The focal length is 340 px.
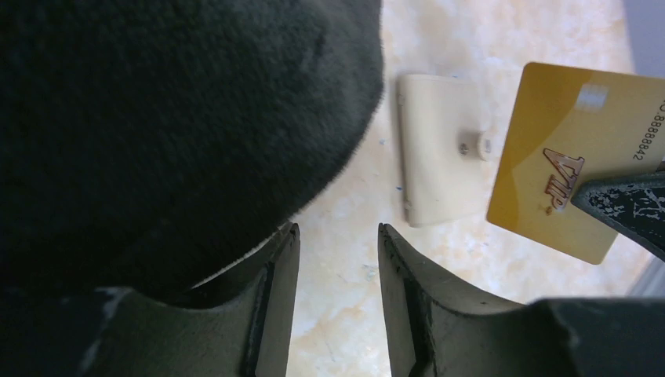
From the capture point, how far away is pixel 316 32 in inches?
2.85

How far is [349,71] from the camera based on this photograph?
0.086m

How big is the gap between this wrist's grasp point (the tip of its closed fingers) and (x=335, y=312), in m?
0.095

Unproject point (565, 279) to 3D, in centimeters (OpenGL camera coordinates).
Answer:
(24.6, -9.8, -36.2)

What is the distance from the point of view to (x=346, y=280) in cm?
22.4

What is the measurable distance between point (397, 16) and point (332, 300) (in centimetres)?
19.9

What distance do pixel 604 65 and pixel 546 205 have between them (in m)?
0.344

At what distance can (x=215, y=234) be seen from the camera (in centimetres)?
6.7

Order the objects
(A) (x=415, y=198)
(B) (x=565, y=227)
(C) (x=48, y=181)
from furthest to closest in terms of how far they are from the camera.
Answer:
(A) (x=415, y=198)
(B) (x=565, y=227)
(C) (x=48, y=181)

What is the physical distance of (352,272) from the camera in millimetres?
226

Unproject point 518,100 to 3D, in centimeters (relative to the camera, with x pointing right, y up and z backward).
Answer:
(7.7, 3.7, -14.3)

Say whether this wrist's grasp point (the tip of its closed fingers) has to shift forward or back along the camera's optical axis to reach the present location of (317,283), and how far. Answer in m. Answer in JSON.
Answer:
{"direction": "forward", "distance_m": 0.064}

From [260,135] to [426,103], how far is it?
18.8 cm

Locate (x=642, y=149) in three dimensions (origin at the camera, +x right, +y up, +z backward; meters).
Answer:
(0.112, 0.014, -0.123)

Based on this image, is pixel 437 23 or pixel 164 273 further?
pixel 437 23

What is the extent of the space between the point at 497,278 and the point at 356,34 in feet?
0.919

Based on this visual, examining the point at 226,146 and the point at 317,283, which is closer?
the point at 226,146

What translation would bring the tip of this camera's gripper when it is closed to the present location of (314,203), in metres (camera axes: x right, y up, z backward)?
(-0.014, 0.010, -0.061)

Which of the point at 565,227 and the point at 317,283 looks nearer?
the point at 565,227

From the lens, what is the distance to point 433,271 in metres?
0.096

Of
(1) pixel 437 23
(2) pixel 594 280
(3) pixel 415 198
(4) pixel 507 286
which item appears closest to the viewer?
(3) pixel 415 198

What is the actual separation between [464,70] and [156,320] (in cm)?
28.6

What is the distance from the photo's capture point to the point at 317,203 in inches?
8.30

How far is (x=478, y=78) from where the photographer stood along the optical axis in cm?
28.0

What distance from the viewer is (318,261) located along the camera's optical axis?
21.3 centimetres

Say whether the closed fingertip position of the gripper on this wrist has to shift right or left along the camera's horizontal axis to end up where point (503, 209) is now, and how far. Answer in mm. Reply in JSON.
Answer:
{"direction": "right", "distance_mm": 83}

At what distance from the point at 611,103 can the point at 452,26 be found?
17.0 cm
